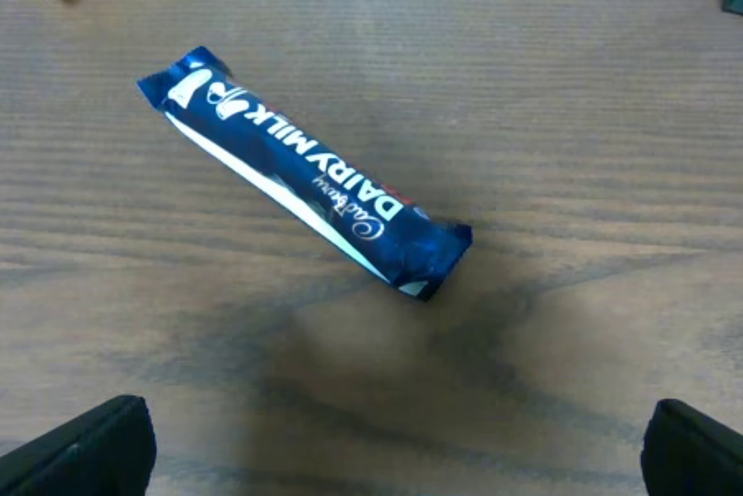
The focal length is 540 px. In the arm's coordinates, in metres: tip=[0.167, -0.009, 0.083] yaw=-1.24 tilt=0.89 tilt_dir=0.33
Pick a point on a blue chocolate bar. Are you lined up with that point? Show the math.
Blue chocolate bar: at (411, 248)
Spot straight below the gripper: (389, 455)
Offset right in the image ≈ 0.006 m
Offset up in the image ≈ 0.068 m
Image right, in the arm's axes = (cos(yaw), sin(yaw)) = (cos(-1.24), sin(-1.24)) = (0.325, -0.946)
Image up, in the arm's axes = (-sin(yaw), cos(yaw)) = (0.946, 0.325)
Move = offset right × image right + offset up × image up = 0.006 × (0.325, -0.946) + 0.068 × (0.946, 0.325) = (0.066, 0.016) m
Goal = tip + move = (0.167, -0.009) + (0.066, 0.016) = (0.233, 0.007) m
Distance to move = √(0.066² + 0.016²) = 0.068 m
Lined up (within 0.02 m)? 0.068 ≥ 0.02, so no
